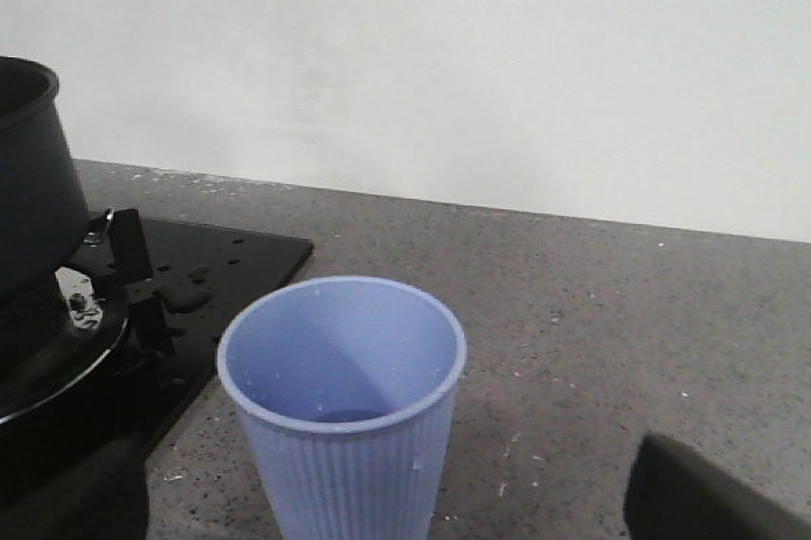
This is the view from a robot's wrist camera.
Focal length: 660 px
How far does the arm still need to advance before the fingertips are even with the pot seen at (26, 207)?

Approx. 21.0cm

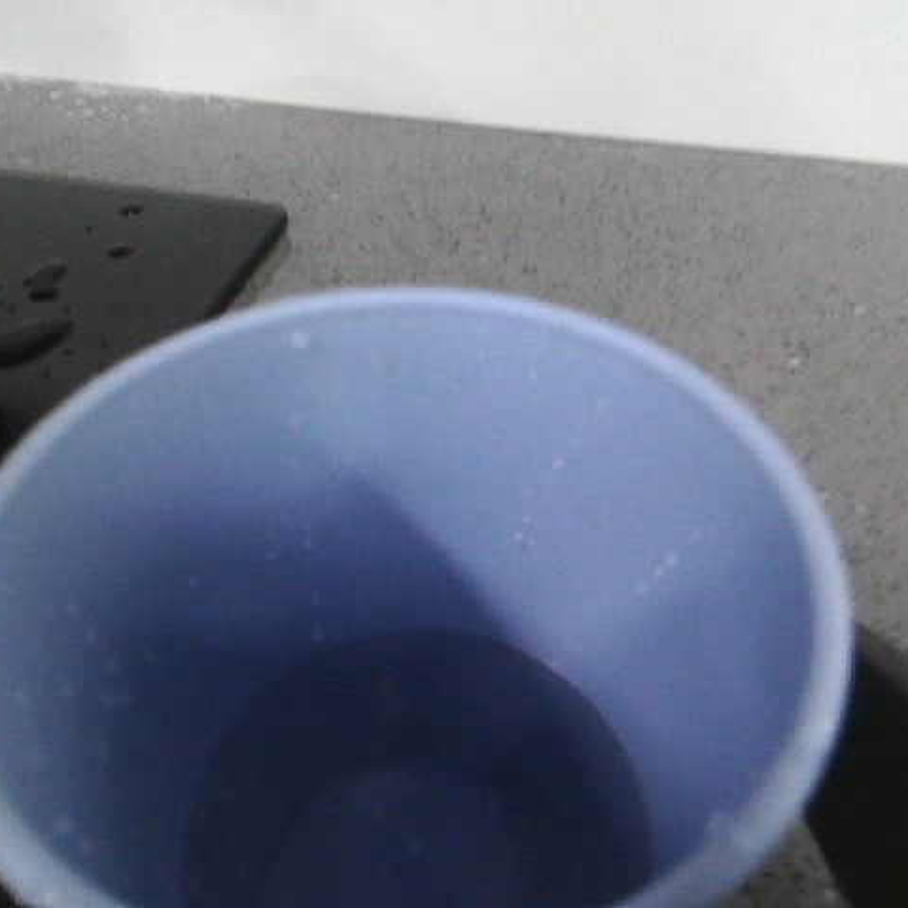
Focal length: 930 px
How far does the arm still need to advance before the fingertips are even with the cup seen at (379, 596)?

Approx. 3.1cm

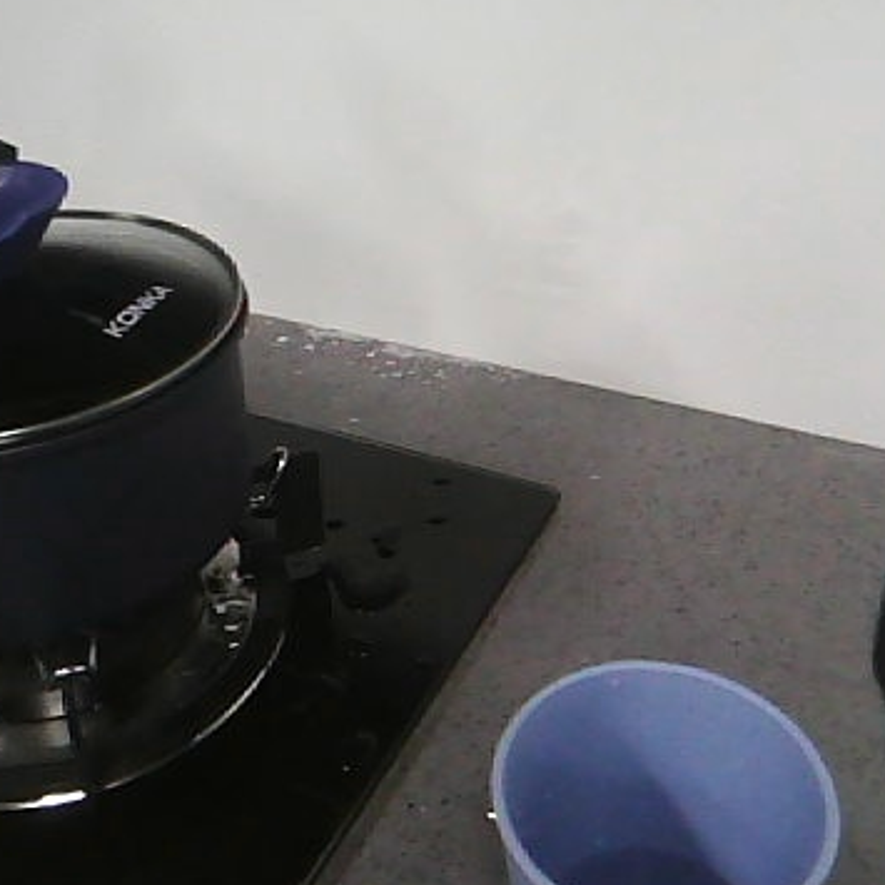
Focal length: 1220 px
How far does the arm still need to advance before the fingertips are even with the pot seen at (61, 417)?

Approx. 23.8cm

